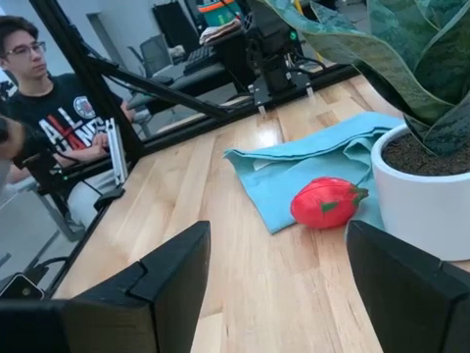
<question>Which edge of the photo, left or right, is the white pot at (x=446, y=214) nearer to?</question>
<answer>Right</answer>
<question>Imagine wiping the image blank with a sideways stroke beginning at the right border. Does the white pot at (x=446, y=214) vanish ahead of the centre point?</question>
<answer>Yes</answer>
